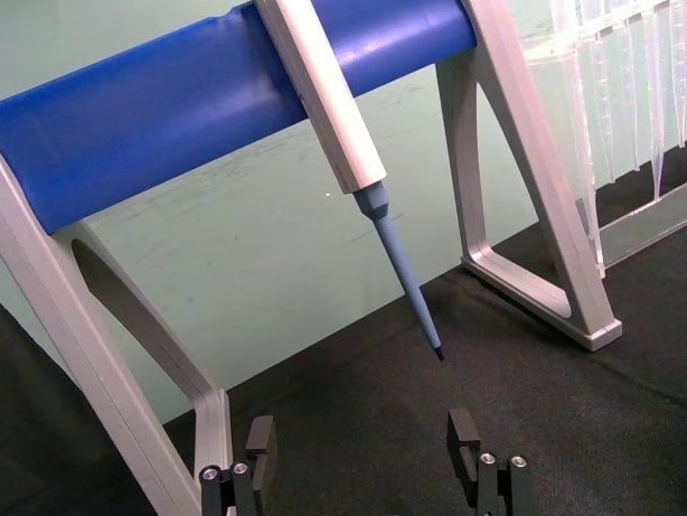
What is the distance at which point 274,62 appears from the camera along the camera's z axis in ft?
0.789

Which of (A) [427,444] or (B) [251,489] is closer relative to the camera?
(B) [251,489]

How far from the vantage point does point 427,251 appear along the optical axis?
80.1 centimetres

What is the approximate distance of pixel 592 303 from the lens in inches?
11.57

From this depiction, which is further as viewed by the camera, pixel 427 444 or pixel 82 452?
pixel 82 452

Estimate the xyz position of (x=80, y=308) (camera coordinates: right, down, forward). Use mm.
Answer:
(-138, 26, 230)

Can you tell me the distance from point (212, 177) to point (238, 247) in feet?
0.370

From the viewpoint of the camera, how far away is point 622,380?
0.276 m

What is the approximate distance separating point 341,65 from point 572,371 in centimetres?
24.5

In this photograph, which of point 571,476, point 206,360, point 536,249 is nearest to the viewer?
point 571,476

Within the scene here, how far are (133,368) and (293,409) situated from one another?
16.79 inches

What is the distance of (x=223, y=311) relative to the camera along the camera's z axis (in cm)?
69.7

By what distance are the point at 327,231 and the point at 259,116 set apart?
1.569 ft

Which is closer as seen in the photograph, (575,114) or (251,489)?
(251,489)

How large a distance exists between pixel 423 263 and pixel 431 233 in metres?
0.057

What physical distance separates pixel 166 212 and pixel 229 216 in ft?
0.293

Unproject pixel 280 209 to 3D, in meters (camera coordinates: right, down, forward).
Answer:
(-0.098, -0.074, 0.682)

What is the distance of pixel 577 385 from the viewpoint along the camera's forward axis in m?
0.282

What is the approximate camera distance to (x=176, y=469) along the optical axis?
249mm

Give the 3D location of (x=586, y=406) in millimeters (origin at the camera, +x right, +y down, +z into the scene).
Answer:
(149, 91, 269)

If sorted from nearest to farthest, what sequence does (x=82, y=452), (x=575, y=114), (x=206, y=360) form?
(x=575, y=114) → (x=82, y=452) → (x=206, y=360)

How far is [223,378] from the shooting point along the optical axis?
2.395 ft

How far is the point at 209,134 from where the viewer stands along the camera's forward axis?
0.793 feet
